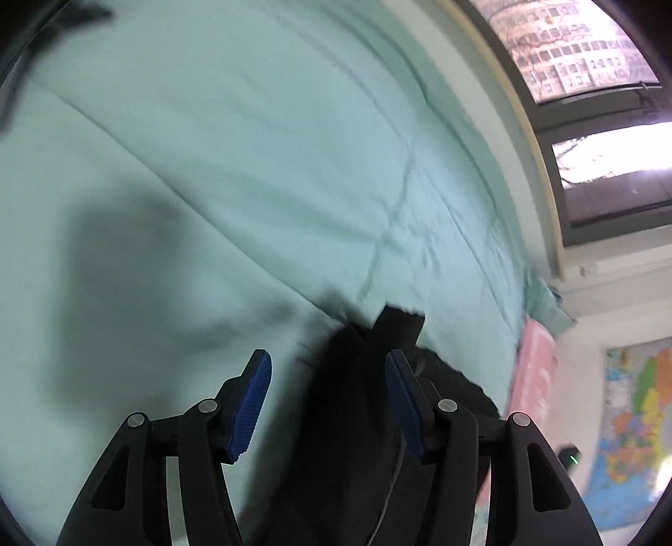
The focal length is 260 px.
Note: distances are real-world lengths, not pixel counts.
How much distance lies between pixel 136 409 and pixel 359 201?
302mm

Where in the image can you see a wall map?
(629, 420)

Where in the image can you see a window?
(588,105)

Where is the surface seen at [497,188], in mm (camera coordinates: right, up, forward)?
(505, 299, 630)

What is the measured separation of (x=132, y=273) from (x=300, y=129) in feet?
0.740

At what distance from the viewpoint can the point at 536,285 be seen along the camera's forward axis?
746mm

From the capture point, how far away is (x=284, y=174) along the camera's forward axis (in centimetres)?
23.1

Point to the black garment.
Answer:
(349,403)

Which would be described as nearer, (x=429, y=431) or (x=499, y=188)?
(x=429, y=431)

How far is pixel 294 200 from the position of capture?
0.236 m

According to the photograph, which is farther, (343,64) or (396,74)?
(396,74)

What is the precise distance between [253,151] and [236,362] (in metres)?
0.184

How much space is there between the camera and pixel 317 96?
27.3cm

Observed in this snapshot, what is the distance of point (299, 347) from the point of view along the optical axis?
0.207 meters

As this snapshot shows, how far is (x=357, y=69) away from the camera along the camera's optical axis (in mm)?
338

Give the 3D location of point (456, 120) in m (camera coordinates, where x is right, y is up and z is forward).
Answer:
(0.324, 0.429, 0.509)

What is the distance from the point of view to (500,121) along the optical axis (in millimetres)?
484

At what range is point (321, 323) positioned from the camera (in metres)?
0.226

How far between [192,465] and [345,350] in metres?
0.192

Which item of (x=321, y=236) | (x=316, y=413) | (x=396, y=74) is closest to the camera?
(x=316, y=413)
